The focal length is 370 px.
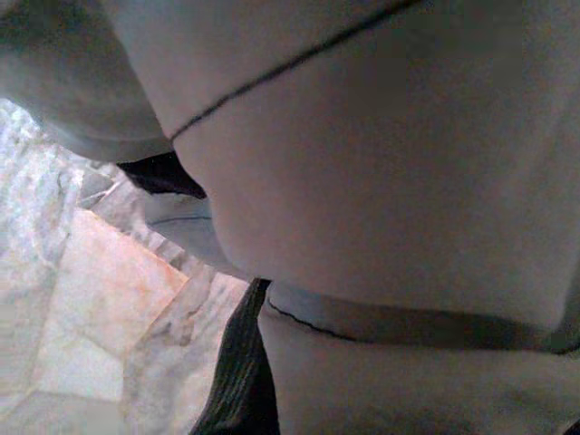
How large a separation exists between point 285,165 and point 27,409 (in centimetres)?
78.0

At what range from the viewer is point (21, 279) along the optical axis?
0.709 metres

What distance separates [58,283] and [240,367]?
787 mm

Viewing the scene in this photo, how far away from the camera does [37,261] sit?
72.8cm

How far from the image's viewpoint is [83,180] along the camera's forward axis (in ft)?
2.716

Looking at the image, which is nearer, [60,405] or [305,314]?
[305,314]

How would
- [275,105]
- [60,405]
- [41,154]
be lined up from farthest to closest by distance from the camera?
[41,154], [60,405], [275,105]

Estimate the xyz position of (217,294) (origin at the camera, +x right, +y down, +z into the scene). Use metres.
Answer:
(-0.140, 0.159, 0.709)

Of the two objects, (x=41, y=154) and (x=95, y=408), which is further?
(x=41, y=154)

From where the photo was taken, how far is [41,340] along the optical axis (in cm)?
65.8

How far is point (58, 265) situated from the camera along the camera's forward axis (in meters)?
0.725

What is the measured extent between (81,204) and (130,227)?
13.1 centimetres

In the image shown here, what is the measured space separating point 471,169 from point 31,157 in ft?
3.389

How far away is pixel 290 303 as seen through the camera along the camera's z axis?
0.063m

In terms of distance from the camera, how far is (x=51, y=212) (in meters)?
0.783

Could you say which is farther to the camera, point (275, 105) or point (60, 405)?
point (60, 405)

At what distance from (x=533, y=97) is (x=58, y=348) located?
31.32 inches

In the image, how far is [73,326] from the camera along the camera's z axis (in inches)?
26.41

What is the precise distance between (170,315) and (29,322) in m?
0.258

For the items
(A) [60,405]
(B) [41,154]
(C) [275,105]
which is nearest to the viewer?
(C) [275,105]

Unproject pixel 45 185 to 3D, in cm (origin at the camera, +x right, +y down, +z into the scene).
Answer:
(-54.8, -6.3, 81.8)

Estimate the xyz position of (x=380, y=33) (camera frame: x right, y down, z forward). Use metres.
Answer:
(0.011, -0.022, 0.045)

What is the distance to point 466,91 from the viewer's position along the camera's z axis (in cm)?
4.7
